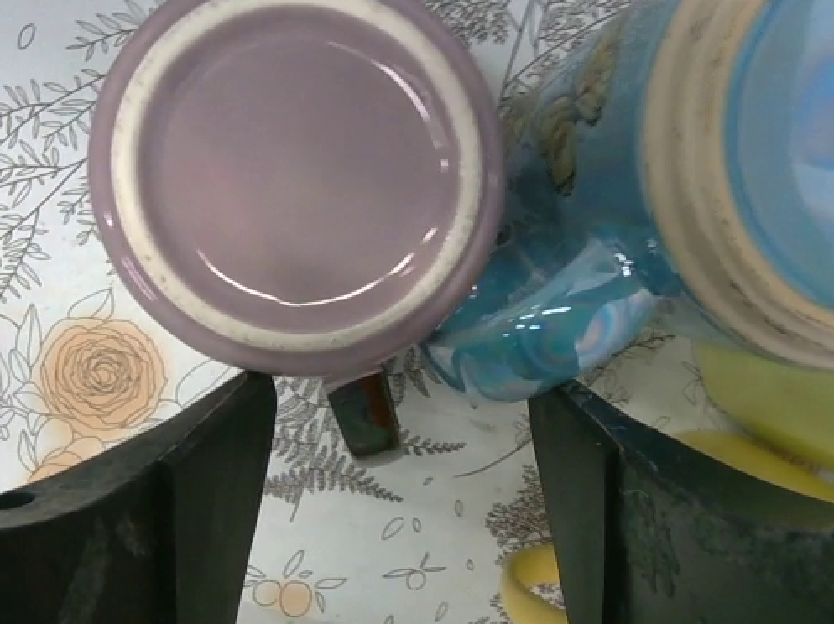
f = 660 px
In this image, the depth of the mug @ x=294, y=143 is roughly 4.9 inches.
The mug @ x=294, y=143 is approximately 3.1 inches in width.
